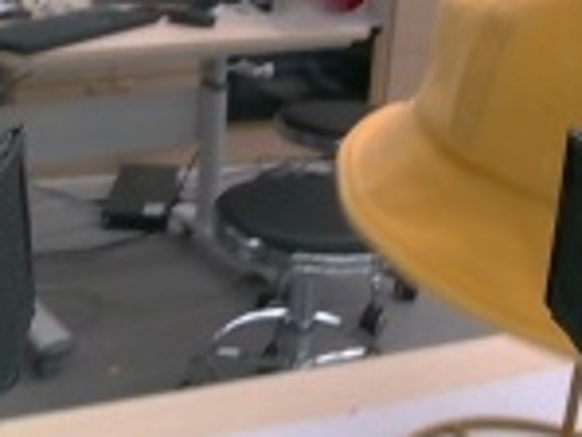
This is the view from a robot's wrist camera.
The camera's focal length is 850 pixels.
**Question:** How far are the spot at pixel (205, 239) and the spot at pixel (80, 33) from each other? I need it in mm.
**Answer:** 889 mm

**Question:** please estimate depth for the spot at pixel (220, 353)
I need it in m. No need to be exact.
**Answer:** 1.74 m

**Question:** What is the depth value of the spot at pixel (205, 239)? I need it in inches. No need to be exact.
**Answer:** 88 in

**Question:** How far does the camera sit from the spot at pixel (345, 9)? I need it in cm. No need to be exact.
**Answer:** 173 cm

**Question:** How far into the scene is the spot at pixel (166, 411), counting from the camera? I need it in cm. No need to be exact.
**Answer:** 49 cm

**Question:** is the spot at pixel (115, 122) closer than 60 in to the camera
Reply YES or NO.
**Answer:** NO

